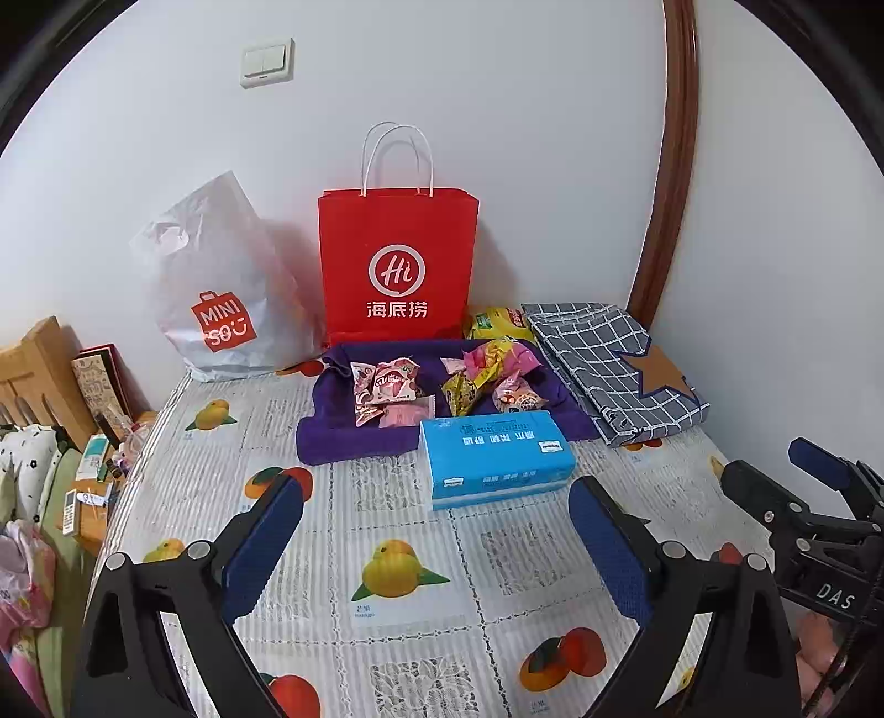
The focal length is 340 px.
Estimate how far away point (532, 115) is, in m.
0.440
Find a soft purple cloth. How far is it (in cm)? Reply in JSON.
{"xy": [353, 442], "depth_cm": 37.6}
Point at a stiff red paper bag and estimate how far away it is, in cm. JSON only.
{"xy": [398, 270], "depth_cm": 48.9}
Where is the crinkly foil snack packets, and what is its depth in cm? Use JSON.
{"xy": [463, 395], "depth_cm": 43.8}
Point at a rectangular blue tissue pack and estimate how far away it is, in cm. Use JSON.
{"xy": [494, 455], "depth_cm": 32.8}
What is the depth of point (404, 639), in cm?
22.1
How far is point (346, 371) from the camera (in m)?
0.493
